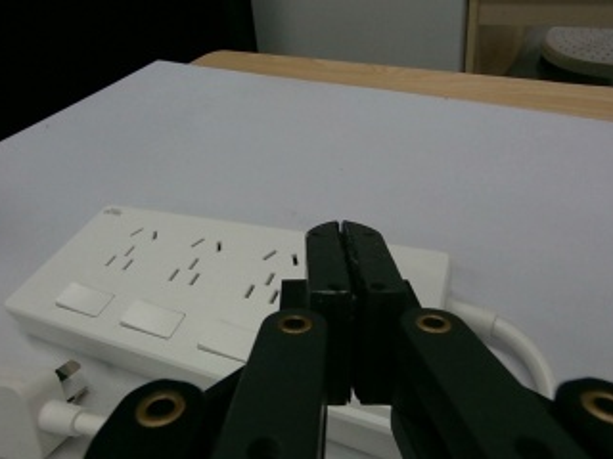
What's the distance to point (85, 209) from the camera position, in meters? 0.314 meters
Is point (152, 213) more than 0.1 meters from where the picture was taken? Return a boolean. true
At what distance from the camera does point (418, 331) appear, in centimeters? 6.7 centimeters
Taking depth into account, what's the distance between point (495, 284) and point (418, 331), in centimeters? 15.2 centimeters
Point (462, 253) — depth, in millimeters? 218 millimeters
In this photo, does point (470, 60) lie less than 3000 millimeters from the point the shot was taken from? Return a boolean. true
